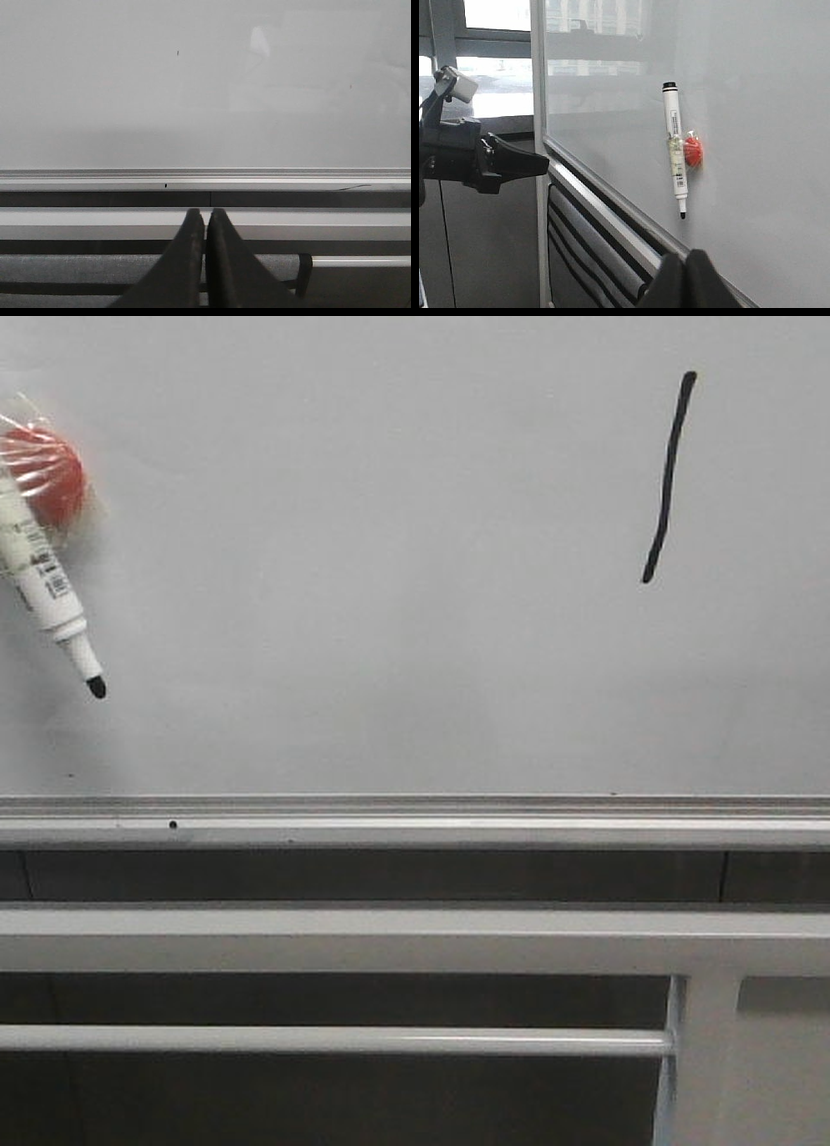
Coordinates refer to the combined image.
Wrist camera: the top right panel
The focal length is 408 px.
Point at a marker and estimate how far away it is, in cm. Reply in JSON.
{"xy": [676, 151], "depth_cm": 39.6}
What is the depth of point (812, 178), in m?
0.291
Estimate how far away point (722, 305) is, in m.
0.083
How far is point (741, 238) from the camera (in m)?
0.365
